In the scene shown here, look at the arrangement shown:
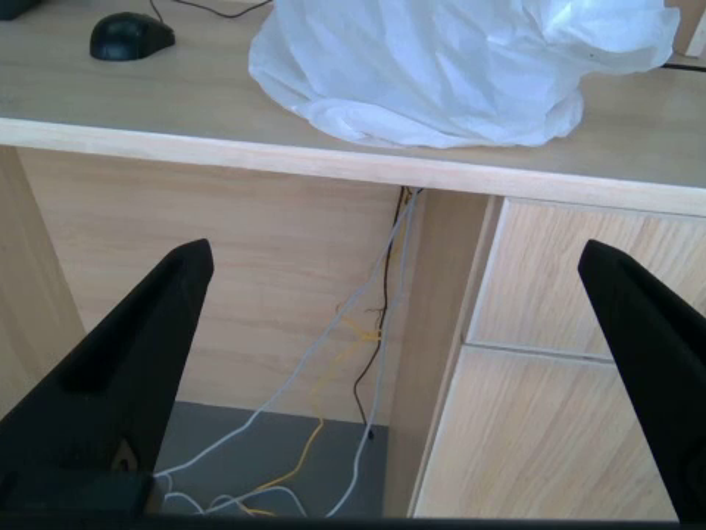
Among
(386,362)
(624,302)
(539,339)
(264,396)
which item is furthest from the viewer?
(264,396)

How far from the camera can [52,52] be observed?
43.1cm

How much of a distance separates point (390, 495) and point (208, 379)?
0.520 meters

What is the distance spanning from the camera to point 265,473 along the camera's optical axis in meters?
1.055

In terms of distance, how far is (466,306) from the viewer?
0.358 meters

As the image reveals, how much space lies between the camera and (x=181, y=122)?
0.990ft

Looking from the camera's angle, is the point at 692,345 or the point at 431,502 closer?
the point at 692,345

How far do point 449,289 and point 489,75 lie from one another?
0.230 metres

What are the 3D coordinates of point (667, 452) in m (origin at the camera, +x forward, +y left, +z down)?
(0.091, -0.061, 0.037)

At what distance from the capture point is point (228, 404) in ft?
3.883

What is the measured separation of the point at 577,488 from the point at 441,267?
0.821 feet

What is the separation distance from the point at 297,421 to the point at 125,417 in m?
1.108

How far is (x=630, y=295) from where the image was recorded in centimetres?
10.6

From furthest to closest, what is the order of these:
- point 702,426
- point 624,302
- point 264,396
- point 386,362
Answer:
point 264,396 > point 386,362 > point 624,302 > point 702,426

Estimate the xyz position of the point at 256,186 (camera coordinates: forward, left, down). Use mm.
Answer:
(827, 168, -133)

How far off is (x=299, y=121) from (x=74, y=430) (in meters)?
0.268

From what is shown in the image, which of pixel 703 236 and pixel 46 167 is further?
pixel 46 167

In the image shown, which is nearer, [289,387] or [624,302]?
[624,302]

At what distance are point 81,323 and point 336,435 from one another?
633 mm

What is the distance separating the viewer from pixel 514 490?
468 millimetres

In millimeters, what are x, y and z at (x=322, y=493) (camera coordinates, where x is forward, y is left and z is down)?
(1029, 68, 501)

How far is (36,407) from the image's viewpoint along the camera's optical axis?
7.4 centimetres

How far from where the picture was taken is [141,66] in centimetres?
41.0
